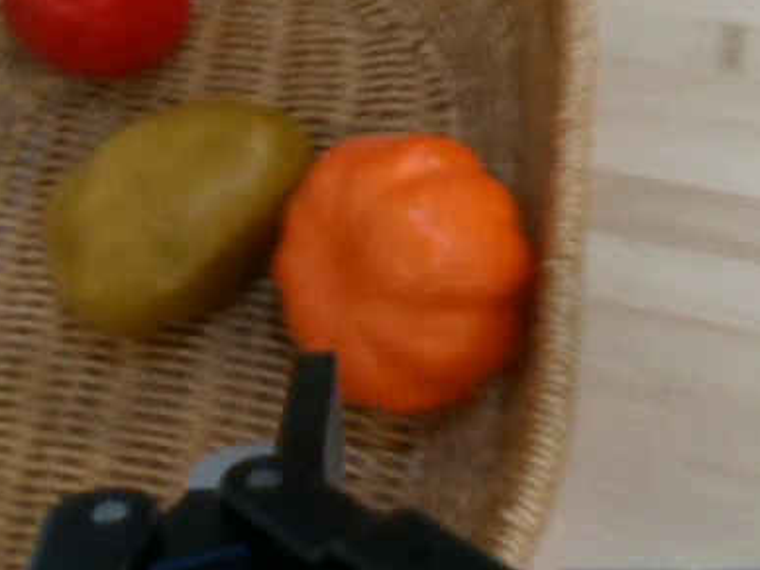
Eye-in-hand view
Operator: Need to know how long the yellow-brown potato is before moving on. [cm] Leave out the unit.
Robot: 8.9
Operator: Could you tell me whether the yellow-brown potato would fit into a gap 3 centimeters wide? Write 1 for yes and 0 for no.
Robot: 0
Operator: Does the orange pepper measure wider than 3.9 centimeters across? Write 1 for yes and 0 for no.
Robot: 1
